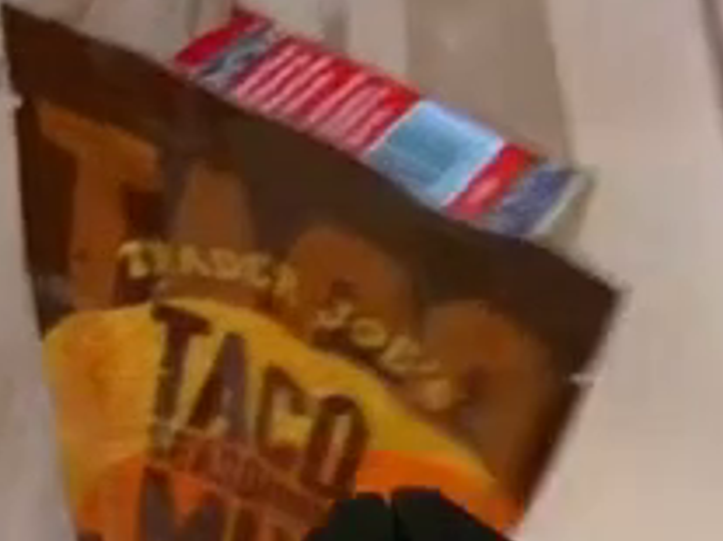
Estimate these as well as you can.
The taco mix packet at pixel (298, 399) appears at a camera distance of 13.8 cm.
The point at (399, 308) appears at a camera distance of 12.6 cm.
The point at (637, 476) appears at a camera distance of 24.5 cm.
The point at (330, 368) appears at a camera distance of 13.4 cm.
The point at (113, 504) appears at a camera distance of 16.5 cm.
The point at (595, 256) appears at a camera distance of 28.9 cm.
